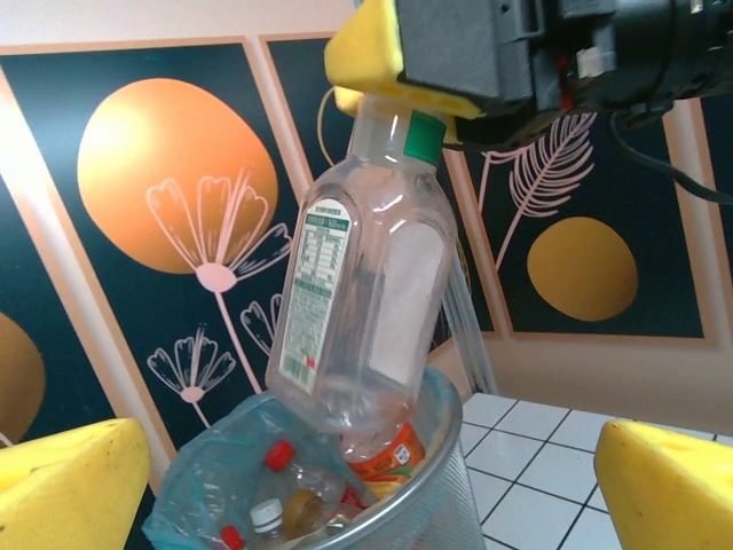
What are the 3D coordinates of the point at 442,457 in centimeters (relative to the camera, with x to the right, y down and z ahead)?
(5.2, 12.0, 30.1)

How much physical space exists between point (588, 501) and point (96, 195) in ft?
2.36

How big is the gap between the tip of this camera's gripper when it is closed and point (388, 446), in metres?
0.28

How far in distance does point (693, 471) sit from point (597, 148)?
688 millimetres

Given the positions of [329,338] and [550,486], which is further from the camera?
[550,486]

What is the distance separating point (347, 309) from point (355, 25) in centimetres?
11.4

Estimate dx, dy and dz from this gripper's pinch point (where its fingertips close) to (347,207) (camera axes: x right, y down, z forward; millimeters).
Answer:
(-9, -65, 107)

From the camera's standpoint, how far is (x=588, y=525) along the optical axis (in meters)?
0.54

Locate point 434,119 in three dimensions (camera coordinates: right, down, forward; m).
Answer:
(0.033, -0.074, 0.213)

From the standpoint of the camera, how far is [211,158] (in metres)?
0.64

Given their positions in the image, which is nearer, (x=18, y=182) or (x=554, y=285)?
(x=18, y=182)

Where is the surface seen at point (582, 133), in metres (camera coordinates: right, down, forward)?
(0.320, -0.212, 0.661)

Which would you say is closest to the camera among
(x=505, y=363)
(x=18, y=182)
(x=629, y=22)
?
(x=629, y=22)

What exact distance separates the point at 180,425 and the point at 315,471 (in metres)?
0.21

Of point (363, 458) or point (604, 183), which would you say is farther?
point (604, 183)

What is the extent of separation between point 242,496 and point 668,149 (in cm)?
66.0

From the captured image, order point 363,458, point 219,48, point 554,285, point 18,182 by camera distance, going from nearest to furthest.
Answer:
1. point 363,458
2. point 18,182
3. point 219,48
4. point 554,285

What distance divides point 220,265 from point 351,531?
0.45 m

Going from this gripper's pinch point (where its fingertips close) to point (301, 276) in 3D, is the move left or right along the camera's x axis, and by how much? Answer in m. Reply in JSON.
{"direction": "left", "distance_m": 0.032}

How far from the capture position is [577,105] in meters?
0.18

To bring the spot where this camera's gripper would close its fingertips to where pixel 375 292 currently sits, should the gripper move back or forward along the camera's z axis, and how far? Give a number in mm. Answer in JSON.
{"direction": "forward", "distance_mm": 110}

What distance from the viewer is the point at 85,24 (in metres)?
0.54

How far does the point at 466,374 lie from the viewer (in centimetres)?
96.3

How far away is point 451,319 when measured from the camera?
936mm

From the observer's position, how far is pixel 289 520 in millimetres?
428

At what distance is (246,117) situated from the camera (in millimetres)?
674

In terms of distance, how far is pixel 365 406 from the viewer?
21.4 centimetres
